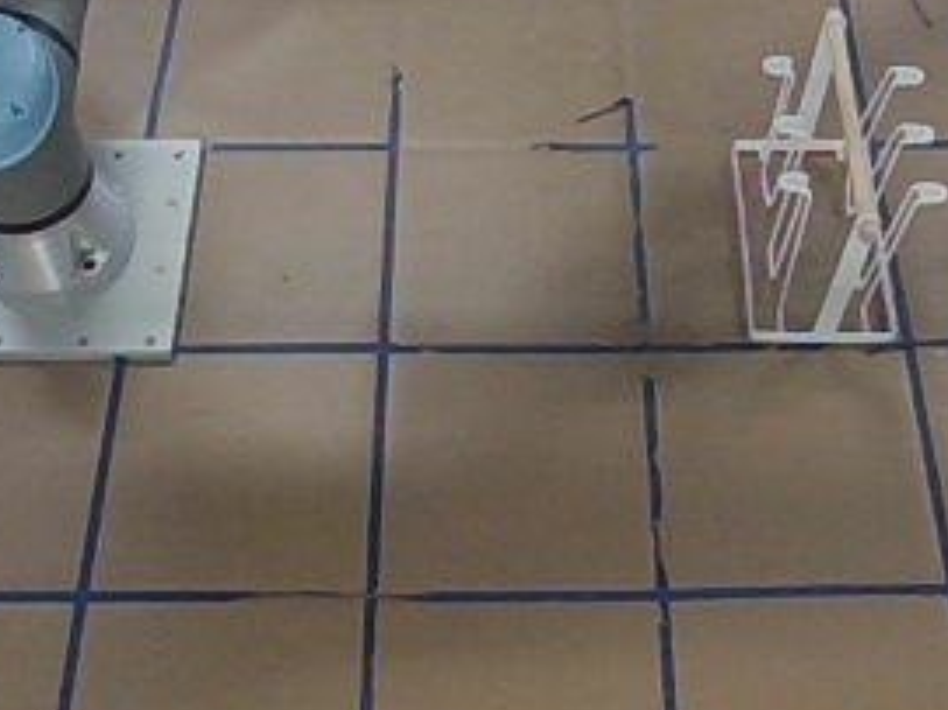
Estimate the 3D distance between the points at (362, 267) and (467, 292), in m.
0.103
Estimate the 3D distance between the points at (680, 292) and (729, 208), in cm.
10.9
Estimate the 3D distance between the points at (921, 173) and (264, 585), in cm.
74.6
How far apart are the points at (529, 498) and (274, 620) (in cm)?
23.7
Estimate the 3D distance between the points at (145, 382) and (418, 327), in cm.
25.1
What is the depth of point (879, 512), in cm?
109.3
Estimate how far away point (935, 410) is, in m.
1.143
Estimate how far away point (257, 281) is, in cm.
122.0
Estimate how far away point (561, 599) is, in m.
1.058
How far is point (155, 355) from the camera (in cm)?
117.3
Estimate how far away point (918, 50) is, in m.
1.355
